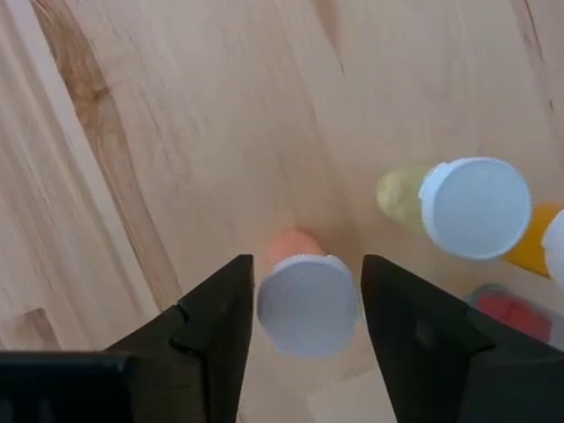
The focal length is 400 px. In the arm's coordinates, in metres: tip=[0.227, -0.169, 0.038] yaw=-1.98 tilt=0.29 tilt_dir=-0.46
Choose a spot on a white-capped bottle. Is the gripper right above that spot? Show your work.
White-capped bottle: pixel (307, 303)
Going straight down, the gripper lands at: (315, 274)
Gap right in the image ≈ -0.002 m
Gap up in the image ≈ -0.005 m
Image right, in the arm's axes = (cos(yaw), sin(yaw)) = (cos(-1.98), sin(-1.98)) = (-0.398, -0.917)
Image up, in the arm's axes = (-sin(yaw), cos(yaw)) = (0.917, -0.398)
Move = gap right * image right + gap up * image up = -0.002 * (-0.398, -0.917) + (-0.005) * (0.917, -0.398) = (-0.004, 0.004) m
New position = tip + move = (0.227, -0.169) + (-0.004, 0.004) = (0.223, -0.165) m
Length of the move = sqrt((-0.004)^2 + 0.004^2) = 0.006 m
Lined up (within 0.02 m)? 0.006 < 0.02, so yes
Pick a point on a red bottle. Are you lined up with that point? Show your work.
Red bottle: pixel (518, 313)
Going straight down, the gripper lands at: (315, 274)
Gap right in the image ≈ 0.085 m
Gap up in the image ≈ -0.027 m
Image right, in the arm's axes = (cos(yaw), sin(yaw)) = (cos(-1.98), sin(-1.98)) = (-0.398, -0.917)
Image up, in the arm's axes = (-sin(yaw), cos(yaw)) = (0.917, -0.398)
Move = gap right * image right + gap up * image up = 0.085 * (-0.398, -0.917) + (-0.027) * (0.917, -0.398) = (-0.059, -0.067) m
New position = tip + move = (0.227, -0.169) + (-0.059, -0.067) = (0.168, -0.236) m
Length of the move = sqrt((-0.059)^2 + (-0.067)^2) = 0.089 m
Lined up (within 0.02 m)? 0.089 >= 0.02, so no
